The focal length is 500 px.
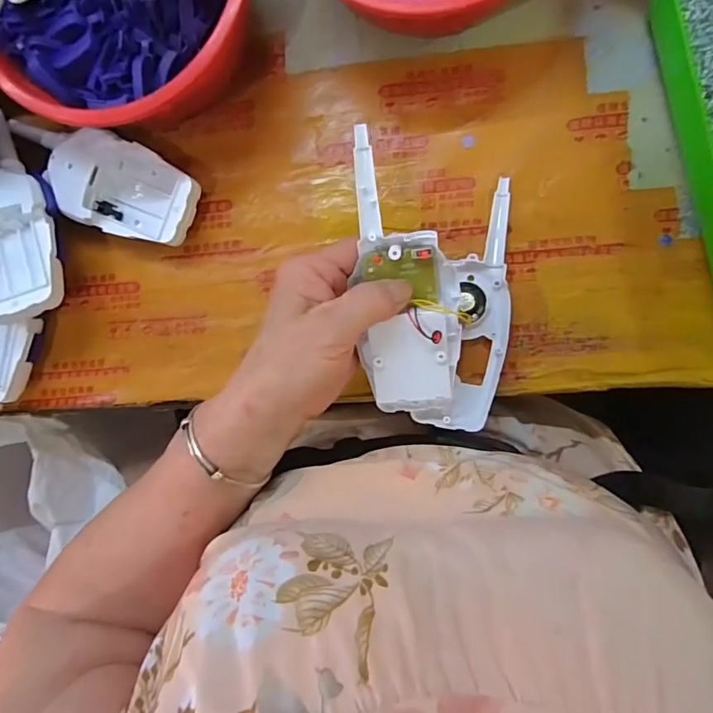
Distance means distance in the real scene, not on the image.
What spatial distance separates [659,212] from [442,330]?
0.17 m

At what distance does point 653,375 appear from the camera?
323 millimetres

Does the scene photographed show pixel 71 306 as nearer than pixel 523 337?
No

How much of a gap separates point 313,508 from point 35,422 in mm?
305

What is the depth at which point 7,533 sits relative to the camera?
0.60 metres

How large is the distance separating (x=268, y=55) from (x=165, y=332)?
0.21 meters

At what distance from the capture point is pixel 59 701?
0.753 feet

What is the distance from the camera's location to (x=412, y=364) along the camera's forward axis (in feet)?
0.98

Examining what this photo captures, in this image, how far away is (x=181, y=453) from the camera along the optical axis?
29.2 cm

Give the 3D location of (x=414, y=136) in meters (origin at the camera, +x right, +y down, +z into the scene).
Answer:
(0.040, -0.151, 0.344)

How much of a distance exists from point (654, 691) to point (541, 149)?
0.983 feet

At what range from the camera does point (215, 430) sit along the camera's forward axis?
280 millimetres

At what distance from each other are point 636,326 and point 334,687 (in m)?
0.28

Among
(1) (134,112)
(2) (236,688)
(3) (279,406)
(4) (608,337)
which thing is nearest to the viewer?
(2) (236,688)

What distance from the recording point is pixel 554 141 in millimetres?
331

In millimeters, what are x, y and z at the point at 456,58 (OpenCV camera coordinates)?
(68, -202, 339)

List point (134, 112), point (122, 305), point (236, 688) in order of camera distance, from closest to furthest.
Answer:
point (236, 688) < point (134, 112) < point (122, 305)

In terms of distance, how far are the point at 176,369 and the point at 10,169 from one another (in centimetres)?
17.4

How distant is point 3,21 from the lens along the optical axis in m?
0.30

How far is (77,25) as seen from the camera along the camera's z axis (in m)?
0.31

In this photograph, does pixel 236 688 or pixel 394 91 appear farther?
pixel 394 91

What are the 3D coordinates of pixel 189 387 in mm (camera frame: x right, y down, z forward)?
(-124, 23, 373)

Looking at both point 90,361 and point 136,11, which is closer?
point 136,11
